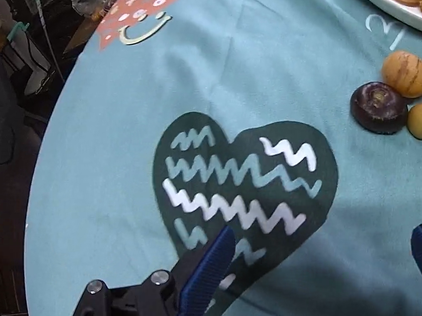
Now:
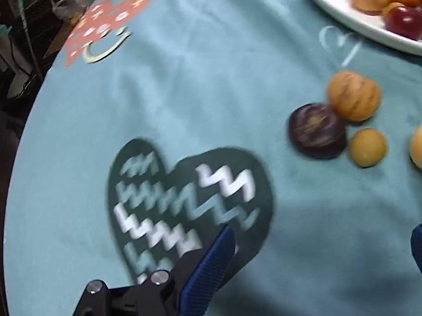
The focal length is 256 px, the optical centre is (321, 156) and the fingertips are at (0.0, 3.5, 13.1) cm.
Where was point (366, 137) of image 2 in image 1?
out of view
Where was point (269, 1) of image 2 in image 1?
out of view
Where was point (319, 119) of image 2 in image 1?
[382, 95]
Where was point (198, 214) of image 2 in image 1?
[264, 183]
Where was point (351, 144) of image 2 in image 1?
[410, 118]
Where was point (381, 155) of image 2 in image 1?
out of view
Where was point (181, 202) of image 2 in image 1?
[244, 172]
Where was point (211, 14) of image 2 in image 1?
[256, 1]
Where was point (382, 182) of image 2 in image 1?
out of view
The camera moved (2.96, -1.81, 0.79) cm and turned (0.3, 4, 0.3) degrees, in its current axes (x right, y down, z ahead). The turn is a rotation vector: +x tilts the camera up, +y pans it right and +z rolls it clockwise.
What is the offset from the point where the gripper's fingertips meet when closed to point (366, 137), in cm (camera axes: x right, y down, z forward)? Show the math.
In image 1: out of view, so can't triangulate
Estimated depth ≈ 17.0 cm
Right of the camera = (x - centre x) * depth / focal length = (366 - 321) * 17.0 / 256 = 3.0 cm
Down from the camera = (y - centre y) * depth / focal length = (137 - 156) * 17.0 / 256 = -1.3 cm
Offset = (right, down, depth) - fingertips = (3.0, -1.3, 17.0) - (0.0, 3.5, 13.1) = (3.0, -4.8, 3.9) cm
Between the fingers? no
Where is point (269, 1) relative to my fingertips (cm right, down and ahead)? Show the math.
In image 1: out of view, so can't triangulate
Estimated depth ≈ 23.1 cm
Right of the camera ≈ -5.5 cm
Down from the camera ≈ -16.4 cm
Offset = (right, down, depth) - fingertips = (-5.5, -16.4, 23.1) - (0.0, 3.5, 13.1) = (-5.5, -19.9, 10.0) cm
Between the fingers? no
